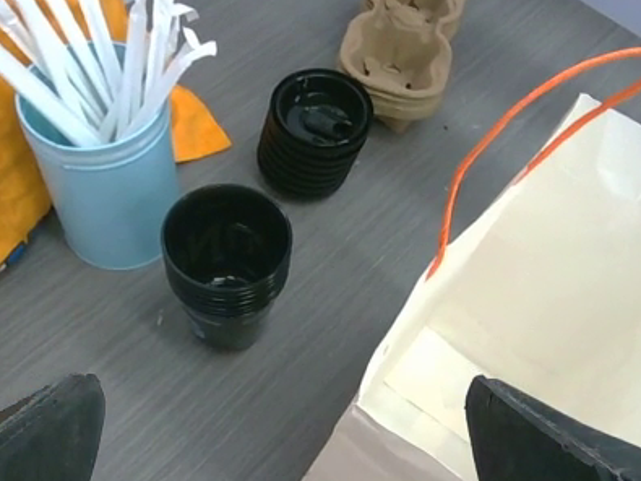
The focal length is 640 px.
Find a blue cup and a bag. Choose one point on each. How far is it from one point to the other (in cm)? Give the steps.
Blue cup: at (112, 192), depth ≈ 46.6 cm
Bag: at (596, 291), depth ≈ 39.2 cm
Gap across the image ≈ 32.9 cm
Depth gap = 46.6 - 39.2 = 7.4 cm
Straight-line distance = sqrt(gap across the image^2 + depth gap^2) = sqrt(32.9^2 + 7.4^2) = 33.7 cm
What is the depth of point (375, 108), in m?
0.609
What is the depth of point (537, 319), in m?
0.447
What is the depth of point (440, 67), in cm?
61.5
